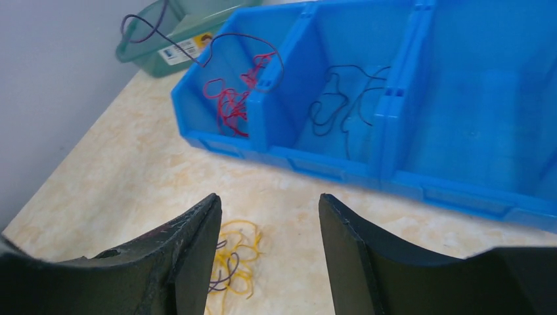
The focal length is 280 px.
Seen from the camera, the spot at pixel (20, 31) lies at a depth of 22.4 inches.
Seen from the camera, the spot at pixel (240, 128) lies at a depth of 18.8 inches.
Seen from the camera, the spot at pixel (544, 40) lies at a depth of 12.6 inches.
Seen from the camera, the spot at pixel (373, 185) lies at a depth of 12.2 inches.
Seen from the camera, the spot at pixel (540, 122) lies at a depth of 12.5 inches.
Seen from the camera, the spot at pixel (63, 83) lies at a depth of 25.3 inches.
